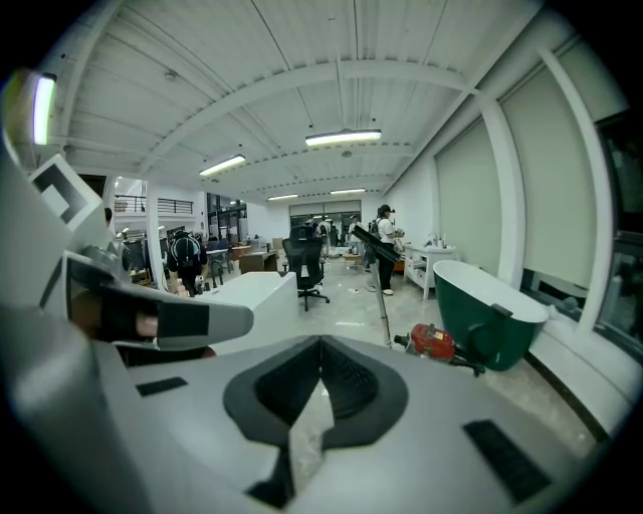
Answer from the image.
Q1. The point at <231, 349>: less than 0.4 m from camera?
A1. no

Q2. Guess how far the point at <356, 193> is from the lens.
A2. 4.91 m

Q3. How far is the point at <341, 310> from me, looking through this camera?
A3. 2.00 m

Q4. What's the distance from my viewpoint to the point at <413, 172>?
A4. 3.11 m

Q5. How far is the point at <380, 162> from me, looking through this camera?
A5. 3.54 m

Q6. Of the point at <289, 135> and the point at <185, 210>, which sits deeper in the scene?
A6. the point at <185, 210>

